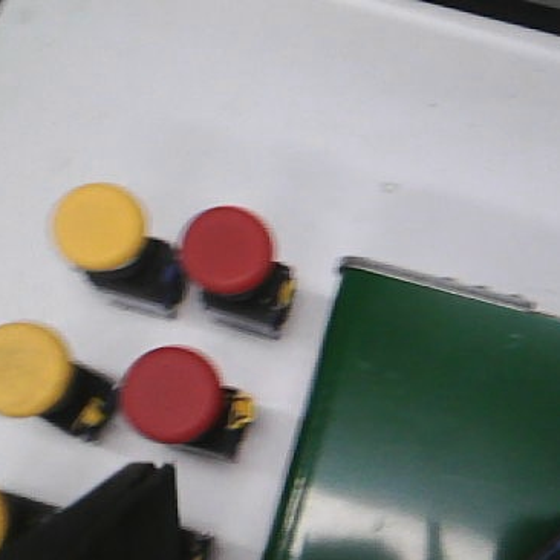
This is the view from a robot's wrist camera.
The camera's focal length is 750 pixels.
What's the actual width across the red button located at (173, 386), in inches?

Approximately 1.4 in.

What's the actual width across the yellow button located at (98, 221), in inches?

Approximately 1.4 in.

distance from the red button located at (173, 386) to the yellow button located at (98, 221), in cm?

Approximately 7.5 cm.

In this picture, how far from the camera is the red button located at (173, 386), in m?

Approximately 0.279 m.

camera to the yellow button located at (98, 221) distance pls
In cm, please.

Approximately 29.8 cm.

